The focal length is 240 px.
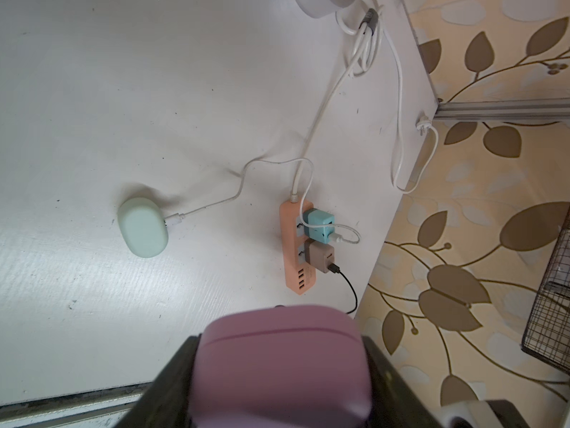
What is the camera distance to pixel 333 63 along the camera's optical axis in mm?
386

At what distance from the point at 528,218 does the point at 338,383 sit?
743 millimetres

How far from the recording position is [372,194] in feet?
1.86

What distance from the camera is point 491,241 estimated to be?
0.60m

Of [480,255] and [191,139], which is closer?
[191,139]

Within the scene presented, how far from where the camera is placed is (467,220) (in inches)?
25.20

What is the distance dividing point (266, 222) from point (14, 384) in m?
0.31

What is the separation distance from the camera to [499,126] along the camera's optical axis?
2.134 ft

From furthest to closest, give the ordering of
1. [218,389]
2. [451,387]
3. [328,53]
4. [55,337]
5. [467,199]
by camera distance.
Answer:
1. [467,199]
2. [451,387]
3. [328,53]
4. [55,337]
5. [218,389]

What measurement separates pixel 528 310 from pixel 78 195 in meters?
0.81

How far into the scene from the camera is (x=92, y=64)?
7.96 inches

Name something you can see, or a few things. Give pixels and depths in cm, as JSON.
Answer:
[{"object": "pink case", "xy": [281, 365], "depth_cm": 6.6}]

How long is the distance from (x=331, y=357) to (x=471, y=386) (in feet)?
2.33

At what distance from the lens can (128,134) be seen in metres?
0.23

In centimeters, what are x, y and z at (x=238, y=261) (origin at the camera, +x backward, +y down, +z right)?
(-35.9, 6.6, -7.1)

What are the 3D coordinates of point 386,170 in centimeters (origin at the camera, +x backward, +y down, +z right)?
(-58.4, -9.8, 24.4)

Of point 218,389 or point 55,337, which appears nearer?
point 218,389

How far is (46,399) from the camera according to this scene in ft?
0.79
